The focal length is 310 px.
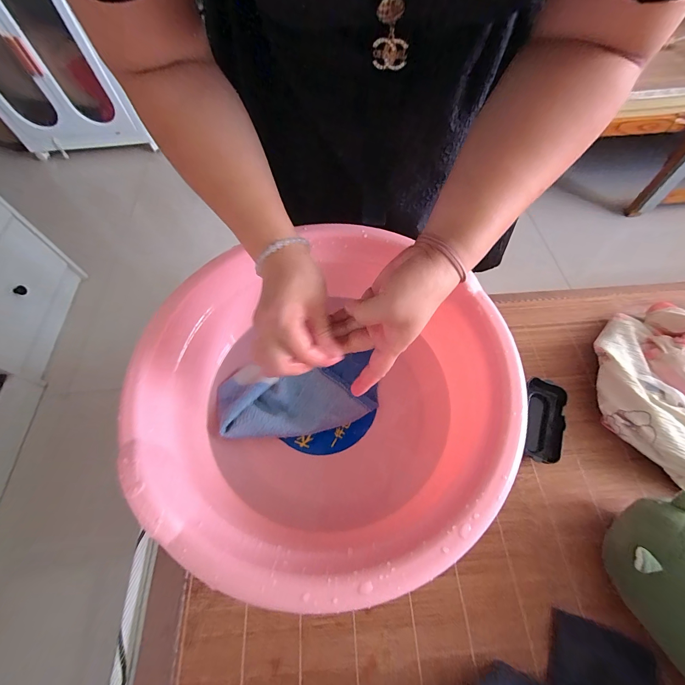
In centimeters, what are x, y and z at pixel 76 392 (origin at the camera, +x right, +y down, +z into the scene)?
(-90.1, 16.8, 105.7)

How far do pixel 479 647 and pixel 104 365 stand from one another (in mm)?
1408

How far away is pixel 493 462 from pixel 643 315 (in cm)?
43.7

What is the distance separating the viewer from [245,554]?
0.25 meters

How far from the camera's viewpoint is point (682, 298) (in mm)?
549

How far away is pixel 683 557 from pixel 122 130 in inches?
84.51

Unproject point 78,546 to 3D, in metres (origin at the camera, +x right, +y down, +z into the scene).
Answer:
(-0.804, 0.623, 0.951)

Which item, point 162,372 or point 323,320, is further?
point 162,372

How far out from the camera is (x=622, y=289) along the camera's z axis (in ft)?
1.75

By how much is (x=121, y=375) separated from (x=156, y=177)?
0.97 metres

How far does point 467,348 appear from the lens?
36.1 centimetres

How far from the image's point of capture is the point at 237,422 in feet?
1.26

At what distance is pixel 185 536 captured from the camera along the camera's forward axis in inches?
9.70

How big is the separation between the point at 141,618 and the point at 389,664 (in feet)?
0.89

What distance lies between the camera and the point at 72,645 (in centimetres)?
88.1

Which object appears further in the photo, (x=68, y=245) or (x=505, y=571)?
(x=68, y=245)

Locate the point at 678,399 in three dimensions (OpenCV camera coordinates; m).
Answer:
(0.419, 0.072, 0.390)

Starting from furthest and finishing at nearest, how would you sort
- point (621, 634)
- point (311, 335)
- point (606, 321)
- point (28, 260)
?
point (28, 260)
point (606, 321)
point (621, 634)
point (311, 335)

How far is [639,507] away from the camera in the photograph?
331mm

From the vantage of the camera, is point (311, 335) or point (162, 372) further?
point (162, 372)

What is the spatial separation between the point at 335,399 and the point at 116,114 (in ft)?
5.85

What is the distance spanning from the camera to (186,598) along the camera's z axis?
348 millimetres

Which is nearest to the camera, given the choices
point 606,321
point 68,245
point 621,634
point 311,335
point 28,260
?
point 311,335
